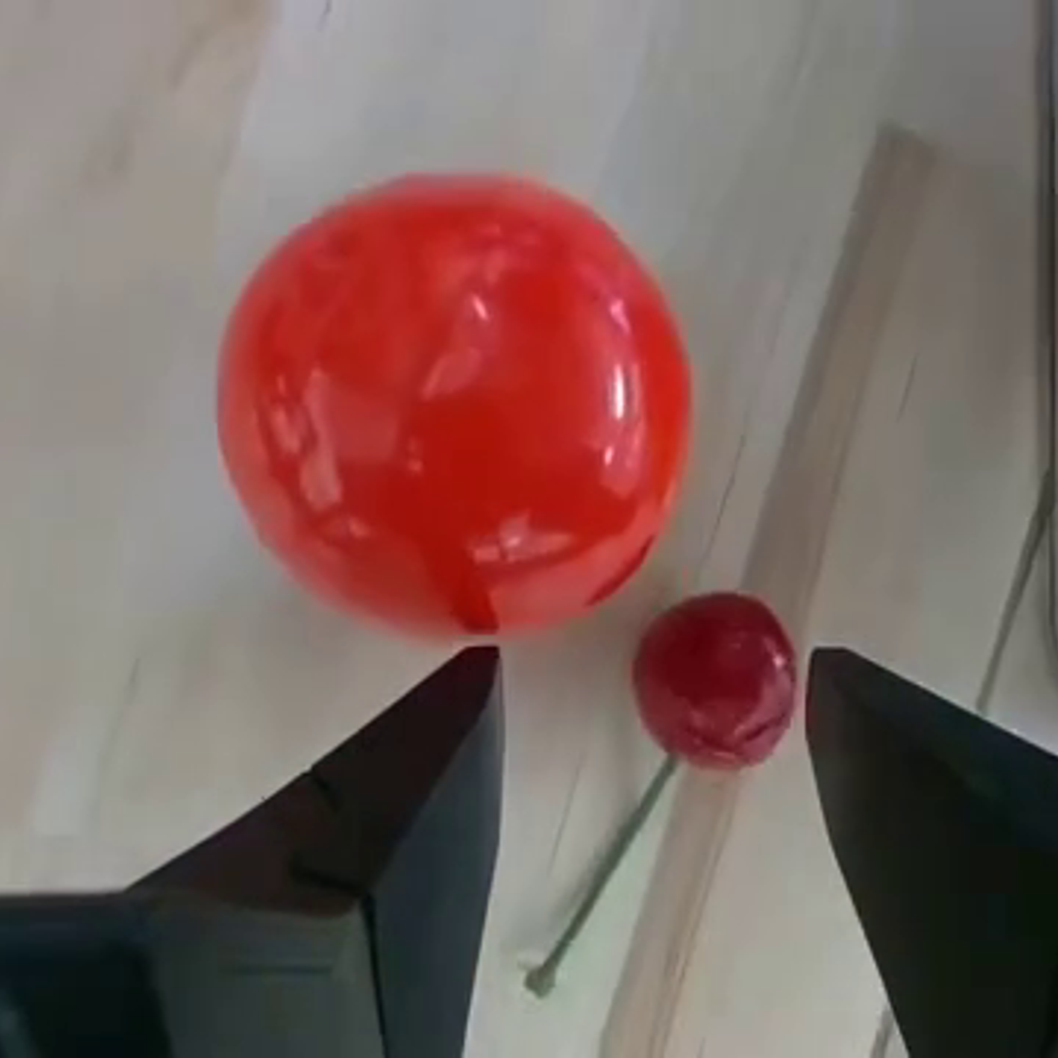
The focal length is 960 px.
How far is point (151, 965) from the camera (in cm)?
3.4
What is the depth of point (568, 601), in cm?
10.9
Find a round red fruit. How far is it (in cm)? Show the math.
Location: (451, 398)
Edges: (218, 407), (689, 407)
Size in the image = 689 − 218 = 471 px
True size ≈ 5.1 cm
Distance = focal length × true size / size in the image = 960 × 5.1 / 471 = 10.4 cm
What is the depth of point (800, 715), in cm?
14.7
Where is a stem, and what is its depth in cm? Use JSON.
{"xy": [612, 862], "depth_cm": 14.3}
